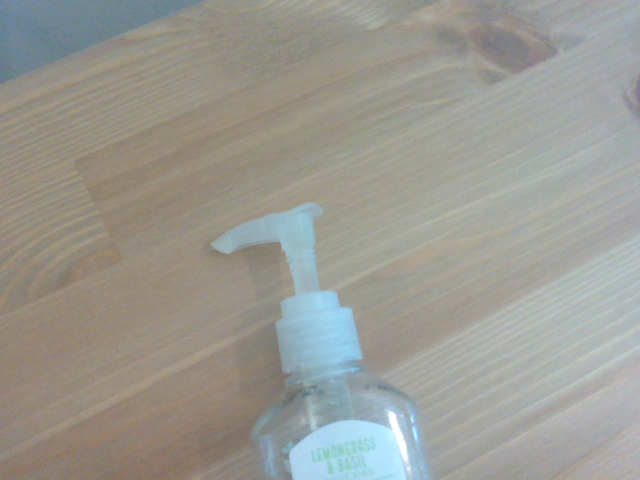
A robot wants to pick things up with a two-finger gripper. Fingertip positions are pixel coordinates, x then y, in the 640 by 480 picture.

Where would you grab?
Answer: [[279, 167], [298, 357]]

